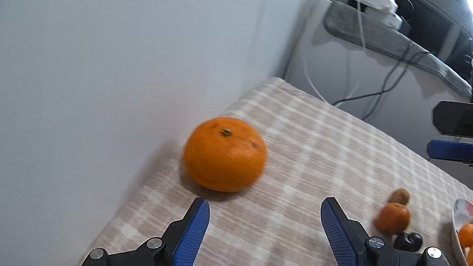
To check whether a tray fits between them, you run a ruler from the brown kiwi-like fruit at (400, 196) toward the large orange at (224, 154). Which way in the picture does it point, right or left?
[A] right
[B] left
[B]
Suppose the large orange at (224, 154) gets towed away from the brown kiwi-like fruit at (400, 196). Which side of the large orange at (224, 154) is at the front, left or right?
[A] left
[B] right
[A]
